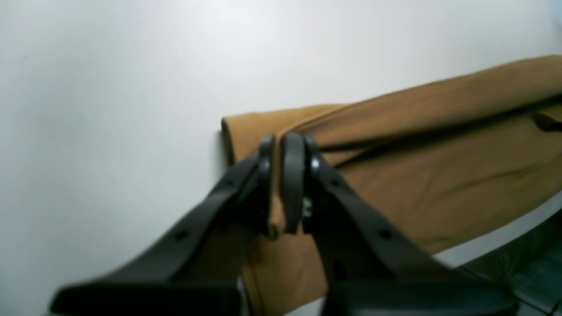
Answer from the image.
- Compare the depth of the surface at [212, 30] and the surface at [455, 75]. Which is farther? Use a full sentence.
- From the camera's viewpoint, the farther of the surface at [212, 30] and the surface at [455, 75] is the surface at [455, 75].
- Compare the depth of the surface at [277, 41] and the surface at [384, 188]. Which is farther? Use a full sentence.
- From the camera's viewpoint, the farther of the surface at [277, 41] and the surface at [384, 188] is the surface at [384, 188].
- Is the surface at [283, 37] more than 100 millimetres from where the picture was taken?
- yes
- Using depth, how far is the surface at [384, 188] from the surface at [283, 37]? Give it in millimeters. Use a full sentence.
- The vector from the surface at [384, 188] to the surface at [283, 37] has a length of 144 millimetres.
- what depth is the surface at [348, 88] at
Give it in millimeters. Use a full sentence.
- The camera is separated from the surface at [348, 88] by 180 millimetres.
